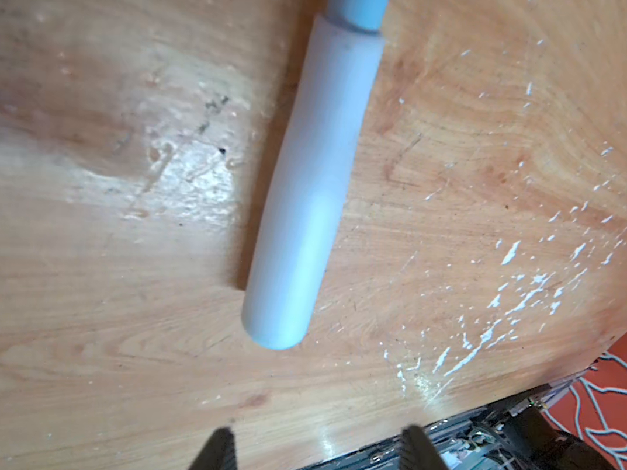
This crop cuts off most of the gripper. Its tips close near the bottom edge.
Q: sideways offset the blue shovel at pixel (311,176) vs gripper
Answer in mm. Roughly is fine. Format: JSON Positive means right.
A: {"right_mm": -1}
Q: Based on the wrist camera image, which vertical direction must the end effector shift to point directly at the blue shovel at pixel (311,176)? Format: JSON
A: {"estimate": "up"}
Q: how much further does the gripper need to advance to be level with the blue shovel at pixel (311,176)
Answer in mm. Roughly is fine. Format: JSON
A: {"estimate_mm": 38}
